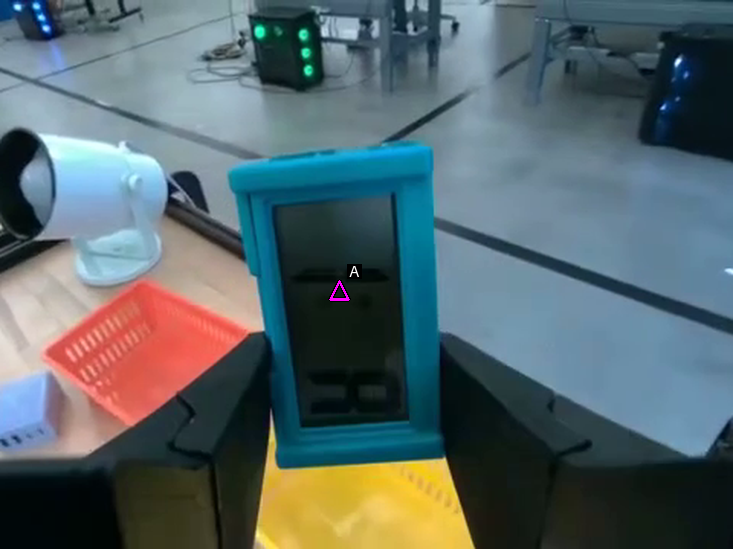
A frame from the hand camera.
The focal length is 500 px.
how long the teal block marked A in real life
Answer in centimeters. The length of the teal block marked A is about 6.0 centimetres.
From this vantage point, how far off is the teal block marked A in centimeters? Along the camera's viewing axis, the teal block marked A is 9.2 centimetres out.
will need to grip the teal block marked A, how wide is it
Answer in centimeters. Width-wise, the teal block marked A comes in at 3.2 centimetres.
